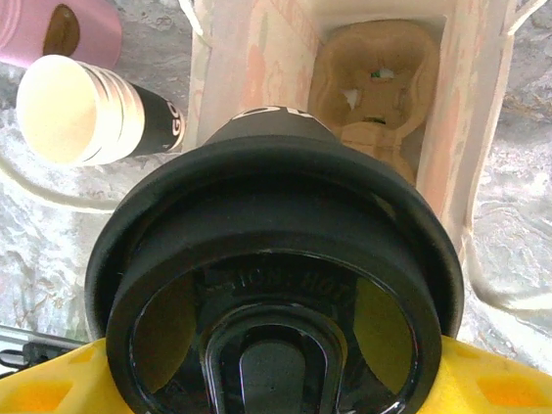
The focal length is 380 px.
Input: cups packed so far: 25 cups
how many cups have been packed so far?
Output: 25 cups
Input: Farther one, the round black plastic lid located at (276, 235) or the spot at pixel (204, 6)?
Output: Between the round black plastic lid located at (276, 235) and the spot at pixel (204, 6), the greater distance from the camera belongs to the spot at pixel (204, 6).
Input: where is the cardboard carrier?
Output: the cardboard carrier is inside the open paper bag.
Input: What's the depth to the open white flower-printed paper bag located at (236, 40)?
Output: The distance between the lens and the open white flower-printed paper bag located at (236, 40) is 196 mm.
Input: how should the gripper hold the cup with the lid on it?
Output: gently and upright, without squeezing hard
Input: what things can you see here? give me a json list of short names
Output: ["black lid", "paper cups", "pink cup", "paper bag", "cardboard cup carrier", "yellow gripper fingers", "marbled surface"]
